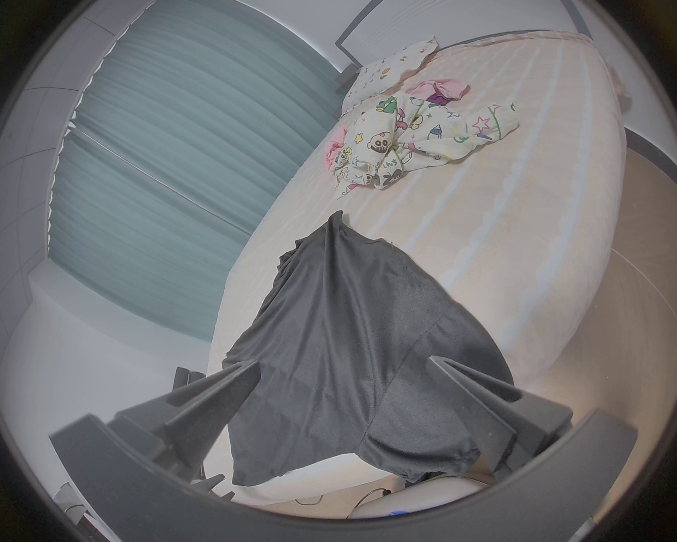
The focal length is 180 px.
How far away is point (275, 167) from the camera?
1407mm

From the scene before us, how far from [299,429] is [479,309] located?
0.860 ft

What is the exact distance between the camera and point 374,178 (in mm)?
332

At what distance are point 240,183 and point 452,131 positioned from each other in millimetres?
1639

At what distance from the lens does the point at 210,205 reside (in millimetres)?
1360

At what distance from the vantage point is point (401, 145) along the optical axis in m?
0.288

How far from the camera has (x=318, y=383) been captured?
0.215 meters

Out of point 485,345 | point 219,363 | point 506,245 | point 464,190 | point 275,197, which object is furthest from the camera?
point 275,197

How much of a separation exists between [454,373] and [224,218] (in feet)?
6.057

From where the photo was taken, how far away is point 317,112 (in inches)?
50.30

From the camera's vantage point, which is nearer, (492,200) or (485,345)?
(485,345)

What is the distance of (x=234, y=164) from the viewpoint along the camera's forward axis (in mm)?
1270

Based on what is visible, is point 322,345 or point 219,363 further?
point 219,363

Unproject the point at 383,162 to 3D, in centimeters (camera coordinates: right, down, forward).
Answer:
(8.1, -19.5, 29.3)

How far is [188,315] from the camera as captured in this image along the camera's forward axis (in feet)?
5.961

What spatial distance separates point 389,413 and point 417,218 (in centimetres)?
23.9

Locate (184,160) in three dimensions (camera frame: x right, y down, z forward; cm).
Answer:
(-126.8, -91.0, 107.4)

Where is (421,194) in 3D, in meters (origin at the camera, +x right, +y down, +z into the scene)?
(0.128, -0.117, 0.254)

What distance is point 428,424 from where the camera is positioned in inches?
4.61

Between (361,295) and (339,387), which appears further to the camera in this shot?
(361,295)

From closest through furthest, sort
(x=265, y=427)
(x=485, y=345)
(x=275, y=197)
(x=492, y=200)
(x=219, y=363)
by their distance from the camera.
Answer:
(x=485, y=345) < (x=492, y=200) < (x=265, y=427) < (x=219, y=363) < (x=275, y=197)

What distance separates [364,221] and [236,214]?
1569mm

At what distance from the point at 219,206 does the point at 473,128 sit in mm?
1777
